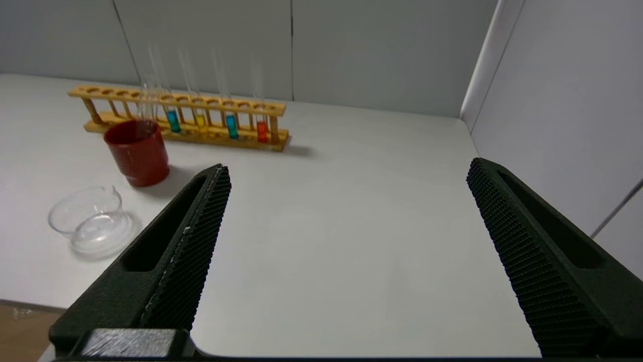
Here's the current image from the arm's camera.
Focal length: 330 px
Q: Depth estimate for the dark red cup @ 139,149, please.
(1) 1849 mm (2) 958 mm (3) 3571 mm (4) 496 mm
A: (4)
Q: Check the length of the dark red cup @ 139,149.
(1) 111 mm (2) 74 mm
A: (1)
